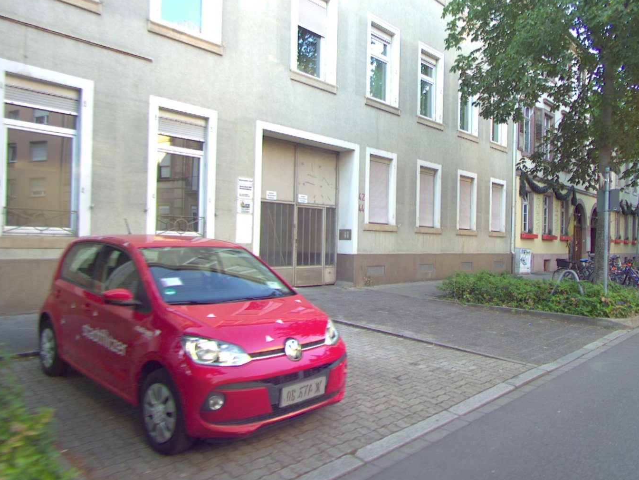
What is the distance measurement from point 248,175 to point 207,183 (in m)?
1.00

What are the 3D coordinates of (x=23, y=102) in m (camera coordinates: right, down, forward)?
(-4.76, -2.13, 7.89)

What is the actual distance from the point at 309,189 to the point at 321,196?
53 centimetres

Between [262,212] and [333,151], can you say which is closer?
[262,212]

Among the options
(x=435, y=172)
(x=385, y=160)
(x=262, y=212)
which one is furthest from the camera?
(x=435, y=172)

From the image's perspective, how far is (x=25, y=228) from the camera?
7.99 metres

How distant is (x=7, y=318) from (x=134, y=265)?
3.99 meters

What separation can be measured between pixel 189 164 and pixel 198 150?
231 cm

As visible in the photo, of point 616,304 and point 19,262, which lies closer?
point 19,262

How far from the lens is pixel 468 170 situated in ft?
56.2

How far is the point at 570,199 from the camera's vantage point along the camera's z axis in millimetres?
24664

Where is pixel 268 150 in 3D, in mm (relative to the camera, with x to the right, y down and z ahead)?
(-1244, -2122, 11733)

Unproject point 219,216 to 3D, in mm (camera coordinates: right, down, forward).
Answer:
(-2105, -491, 10151)

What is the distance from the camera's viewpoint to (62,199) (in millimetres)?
8319

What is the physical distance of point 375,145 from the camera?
13.5 m

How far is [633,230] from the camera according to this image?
33472 millimetres

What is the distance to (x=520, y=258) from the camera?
19.7 m

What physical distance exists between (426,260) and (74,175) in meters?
10.5

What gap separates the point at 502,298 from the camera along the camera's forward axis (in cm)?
1071

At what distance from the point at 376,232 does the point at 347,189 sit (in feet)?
4.92

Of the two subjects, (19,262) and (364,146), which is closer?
(19,262)

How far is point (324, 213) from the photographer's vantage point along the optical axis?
1301 cm

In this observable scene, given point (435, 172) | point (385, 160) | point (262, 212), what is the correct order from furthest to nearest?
point (435, 172) → point (385, 160) → point (262, 212)
